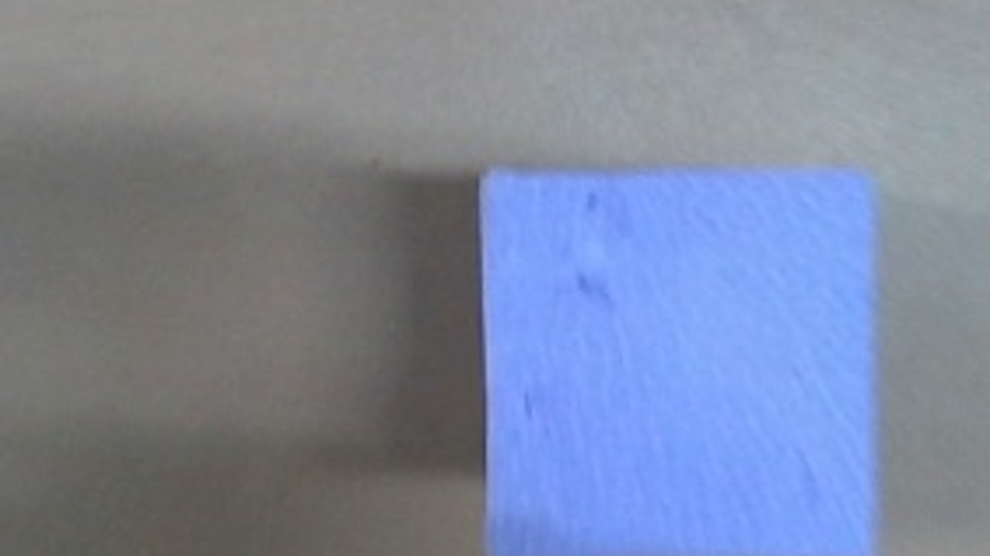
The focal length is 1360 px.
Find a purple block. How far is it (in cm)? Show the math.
Location: (676, 316)
Opposite edges: (488, 373), (873, 368)
Apparent size = √((873 - 488)² + (373 - 368)²) = 385 px
Real size ≈ 5.7 cm
Distance from the camera = focal length × real size / apparent size = 1360 × 5.7 / 385 = 20.1 cm
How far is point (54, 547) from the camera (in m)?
0.271
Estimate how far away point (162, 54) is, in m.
0.269
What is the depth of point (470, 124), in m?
0.266
